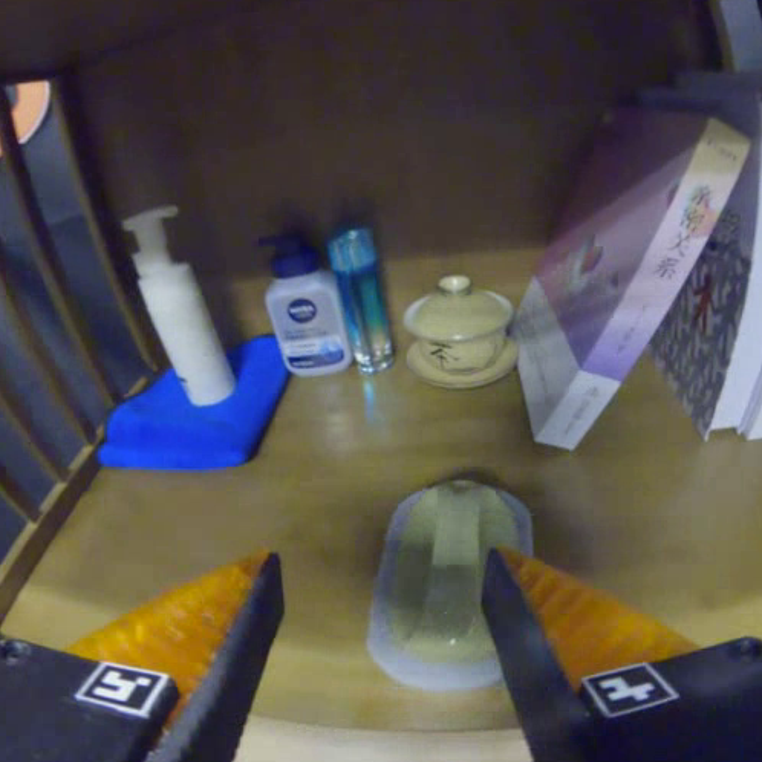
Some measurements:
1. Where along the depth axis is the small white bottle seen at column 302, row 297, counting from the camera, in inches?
14.6 inches
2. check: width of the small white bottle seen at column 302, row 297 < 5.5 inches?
yes
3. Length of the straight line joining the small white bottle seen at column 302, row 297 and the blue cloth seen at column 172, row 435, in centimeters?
15.5 centimeters
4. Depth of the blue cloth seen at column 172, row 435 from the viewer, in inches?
13.2 inches
